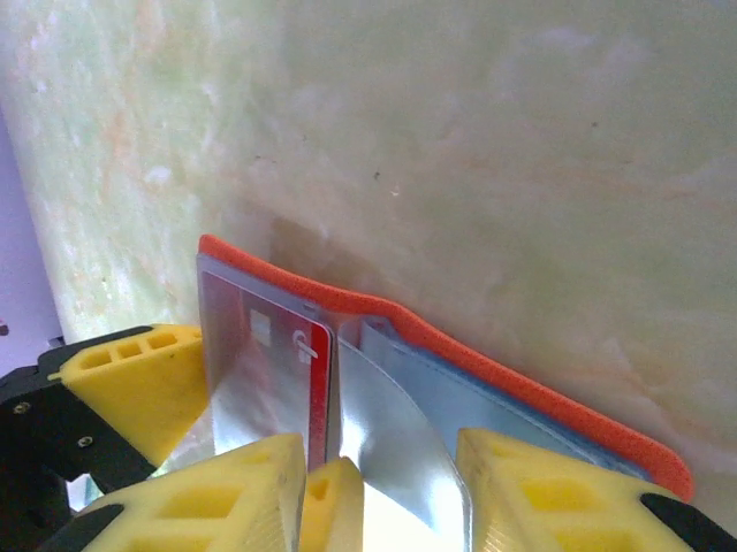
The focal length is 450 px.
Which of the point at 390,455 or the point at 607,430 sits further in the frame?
the point at 390,455

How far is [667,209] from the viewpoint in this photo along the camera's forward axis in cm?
7.1

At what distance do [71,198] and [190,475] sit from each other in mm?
305

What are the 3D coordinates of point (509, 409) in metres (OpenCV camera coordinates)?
(0.028, 0.028, 0.092)

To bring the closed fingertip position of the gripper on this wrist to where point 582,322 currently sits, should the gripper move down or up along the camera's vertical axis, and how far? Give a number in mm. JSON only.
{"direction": "up", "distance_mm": 28}

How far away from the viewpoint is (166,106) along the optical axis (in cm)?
17.7

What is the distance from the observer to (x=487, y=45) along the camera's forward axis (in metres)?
0.08

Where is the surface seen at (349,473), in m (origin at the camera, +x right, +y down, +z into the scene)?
(-0.006, 0.052, 0.119)

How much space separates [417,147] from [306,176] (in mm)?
41

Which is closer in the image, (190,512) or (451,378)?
(190,512)

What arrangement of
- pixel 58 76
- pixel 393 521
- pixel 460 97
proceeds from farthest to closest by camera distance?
pixel 58 76, pixel 393 521, pixel 460 97

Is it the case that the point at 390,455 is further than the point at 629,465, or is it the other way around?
the point at 390,455

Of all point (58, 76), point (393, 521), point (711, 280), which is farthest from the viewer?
point (58, 76)

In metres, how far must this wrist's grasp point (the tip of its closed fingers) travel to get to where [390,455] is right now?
0.03

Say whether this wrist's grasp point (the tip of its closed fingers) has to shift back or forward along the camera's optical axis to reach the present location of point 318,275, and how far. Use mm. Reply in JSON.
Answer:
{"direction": "forward", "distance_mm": 46}

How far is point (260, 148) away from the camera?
14.1cm

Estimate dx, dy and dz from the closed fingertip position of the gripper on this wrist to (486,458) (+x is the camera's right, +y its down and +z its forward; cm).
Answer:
(1.8, -0.6, -1.7)

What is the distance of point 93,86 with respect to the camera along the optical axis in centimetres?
22.4

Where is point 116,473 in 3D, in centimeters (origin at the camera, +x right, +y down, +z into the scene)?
(-9.6, 7.4, 16.7)

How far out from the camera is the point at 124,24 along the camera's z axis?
0.18 metres

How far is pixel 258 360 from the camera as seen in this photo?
0.466 feet

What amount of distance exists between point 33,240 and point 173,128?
0.45 m

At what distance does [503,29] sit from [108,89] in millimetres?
204

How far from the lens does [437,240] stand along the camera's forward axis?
0.343 feet

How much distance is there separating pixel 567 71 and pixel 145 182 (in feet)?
0.64

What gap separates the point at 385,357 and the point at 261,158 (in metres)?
0.08

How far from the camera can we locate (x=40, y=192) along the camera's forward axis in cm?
36.6
